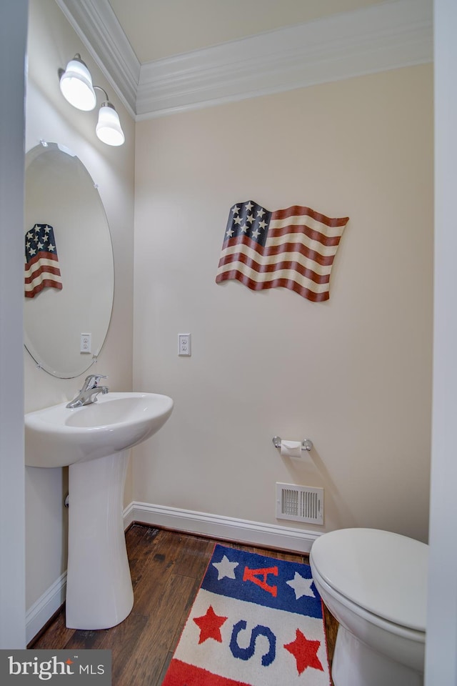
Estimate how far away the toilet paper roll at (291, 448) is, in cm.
129.3
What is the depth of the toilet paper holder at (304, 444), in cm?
133.4
